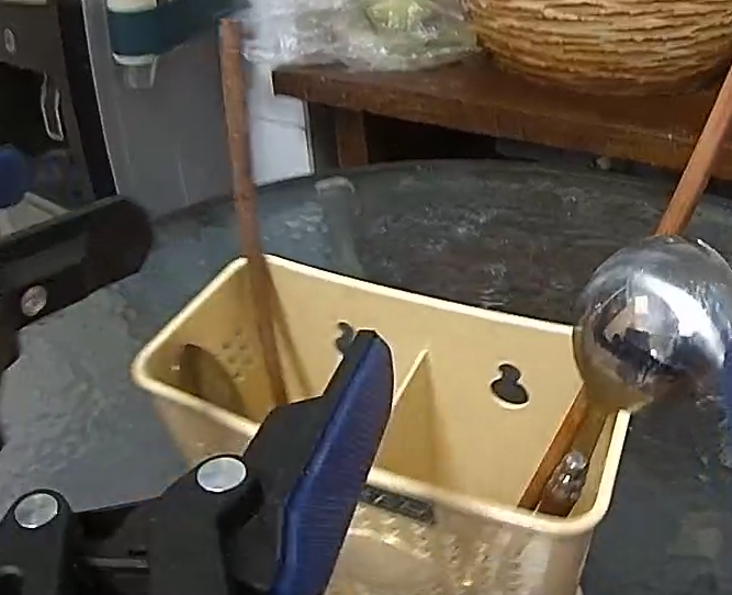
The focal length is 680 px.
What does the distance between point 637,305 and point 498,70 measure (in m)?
0.684

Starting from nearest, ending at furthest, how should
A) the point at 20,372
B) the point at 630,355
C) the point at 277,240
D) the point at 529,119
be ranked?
1. the point at 630,355
2. the point at 20,372
3. the point at 277,240
4. the point at 529,119

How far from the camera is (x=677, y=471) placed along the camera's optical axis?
32.6 cm

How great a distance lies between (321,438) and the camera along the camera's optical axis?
98 mm

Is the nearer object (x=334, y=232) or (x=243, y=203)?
(x=243, y=203)

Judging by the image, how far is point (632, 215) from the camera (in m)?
0.523

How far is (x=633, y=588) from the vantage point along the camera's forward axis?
27.9 centimetres

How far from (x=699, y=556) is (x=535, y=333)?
0.570 ft

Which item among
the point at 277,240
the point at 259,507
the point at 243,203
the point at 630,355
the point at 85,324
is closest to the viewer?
the point at 259,507

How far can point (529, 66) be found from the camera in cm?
72.6

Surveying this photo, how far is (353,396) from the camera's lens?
109 millimetres

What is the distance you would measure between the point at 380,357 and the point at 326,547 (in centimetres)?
3.9

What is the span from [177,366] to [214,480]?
0.453 feet

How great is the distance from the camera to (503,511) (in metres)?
0.154

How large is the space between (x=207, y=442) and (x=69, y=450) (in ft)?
0.750

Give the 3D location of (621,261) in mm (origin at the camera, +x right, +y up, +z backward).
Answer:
(69, 9, -175)

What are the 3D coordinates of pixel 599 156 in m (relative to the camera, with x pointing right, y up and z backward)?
(0.247, 0.149, -0.676)

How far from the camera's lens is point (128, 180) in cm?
92.5

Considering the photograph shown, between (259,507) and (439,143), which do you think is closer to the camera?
(259,507)

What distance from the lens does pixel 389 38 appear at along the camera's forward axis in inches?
32.79

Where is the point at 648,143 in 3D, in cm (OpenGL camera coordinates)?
(28.6, 15.5, -63.4)

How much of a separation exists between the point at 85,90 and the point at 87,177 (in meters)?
0.123
